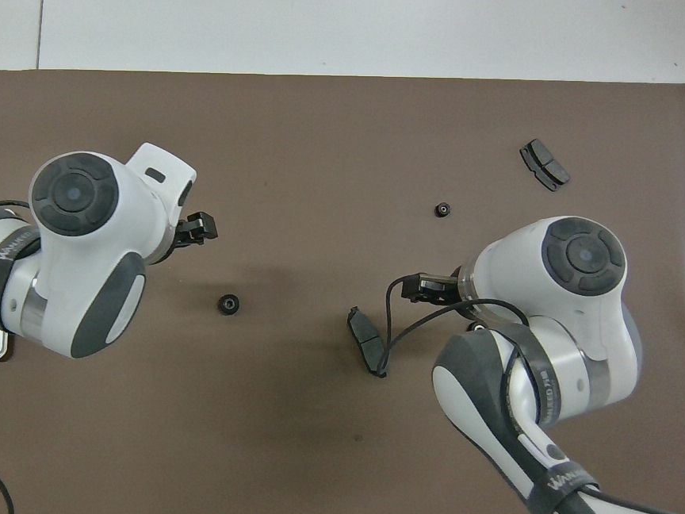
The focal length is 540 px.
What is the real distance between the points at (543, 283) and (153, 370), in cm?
58.5
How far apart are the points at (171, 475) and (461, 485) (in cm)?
45.2
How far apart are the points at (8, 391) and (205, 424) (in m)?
0.312
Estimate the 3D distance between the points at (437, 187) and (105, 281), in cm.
62.9
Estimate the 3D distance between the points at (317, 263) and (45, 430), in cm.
49.9
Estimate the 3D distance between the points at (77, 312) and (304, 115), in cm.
60.7
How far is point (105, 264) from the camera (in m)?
0.460
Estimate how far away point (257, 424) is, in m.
0.851
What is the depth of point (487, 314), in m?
0.595
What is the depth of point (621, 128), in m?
0.923
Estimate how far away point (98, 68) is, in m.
0.925
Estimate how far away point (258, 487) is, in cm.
83.8
